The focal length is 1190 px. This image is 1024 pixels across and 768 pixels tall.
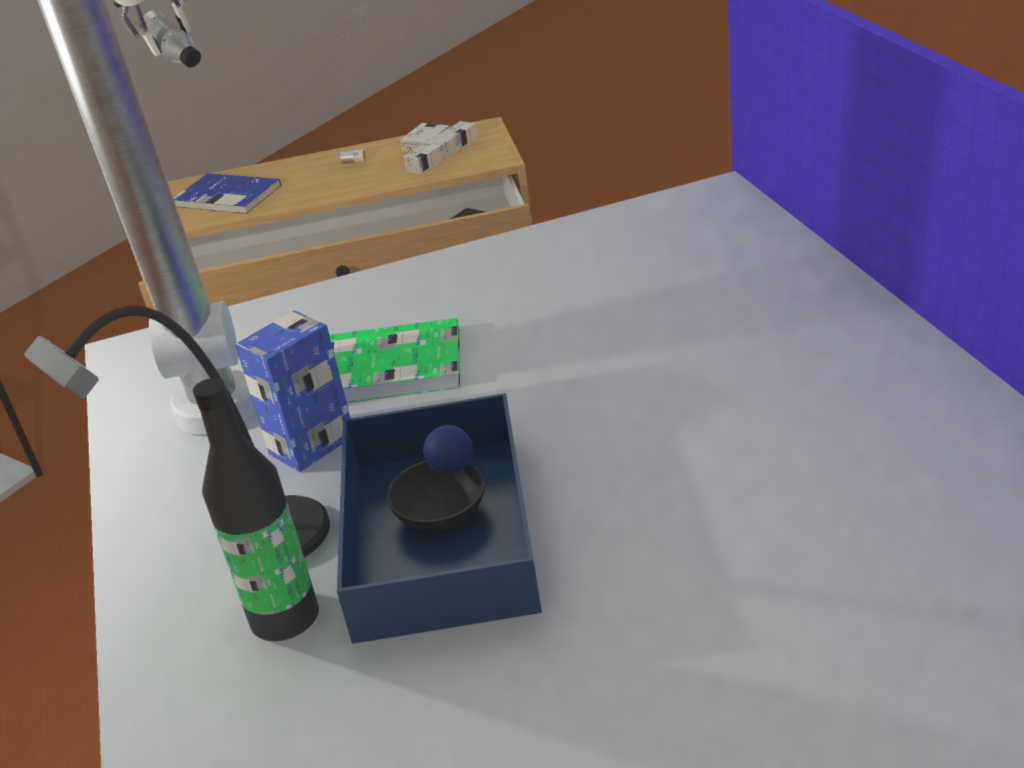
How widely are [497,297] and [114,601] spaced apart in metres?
0.723

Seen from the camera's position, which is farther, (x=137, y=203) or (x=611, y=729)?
(x=137, y=203)

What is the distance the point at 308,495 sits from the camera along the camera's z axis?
1.447 metres

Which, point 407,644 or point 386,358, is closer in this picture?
point 407,644

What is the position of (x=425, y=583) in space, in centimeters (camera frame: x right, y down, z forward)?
(-8.7, 20.1, 119.6)

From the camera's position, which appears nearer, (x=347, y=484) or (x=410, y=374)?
(x=347, y=484)

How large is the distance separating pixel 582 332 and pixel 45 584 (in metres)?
1.449

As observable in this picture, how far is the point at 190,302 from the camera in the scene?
4.891 ft

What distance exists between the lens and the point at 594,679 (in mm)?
1152

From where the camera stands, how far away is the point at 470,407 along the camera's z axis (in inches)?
56.78

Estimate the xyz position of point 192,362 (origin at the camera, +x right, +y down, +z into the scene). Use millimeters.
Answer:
(-412, -28, 1531)

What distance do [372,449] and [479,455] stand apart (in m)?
0.132

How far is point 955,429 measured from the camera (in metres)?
1.392

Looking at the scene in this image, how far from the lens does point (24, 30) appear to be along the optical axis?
11.185 feet

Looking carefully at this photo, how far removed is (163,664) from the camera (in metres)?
1.244

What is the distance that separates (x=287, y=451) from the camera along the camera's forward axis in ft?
4.859

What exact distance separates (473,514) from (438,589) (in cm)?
18.3
